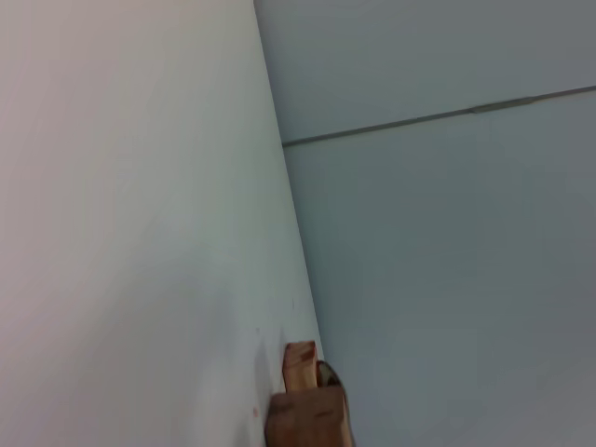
Query: Looking at this photo, what's the depth of the spot at (299, 143)? A rough figure will do. Tell me briefly.
Result: Maybe 51 centimeters.
Query: Along the viewing direction, how far away is the spot at (193, 389)? A rough figure will do. Answer in a sentence.
Result: That's 14 centimeters.
Query: Determine whether the pale wall located at (447, 234) is positioned farther from the camera than the spot at (155, 329). (Use n/a if it's out of view.)
Result: Yes
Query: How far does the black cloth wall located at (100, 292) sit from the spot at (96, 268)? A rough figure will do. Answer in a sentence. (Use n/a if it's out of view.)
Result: n/a
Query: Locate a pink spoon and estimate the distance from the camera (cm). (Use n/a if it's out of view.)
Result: n/a
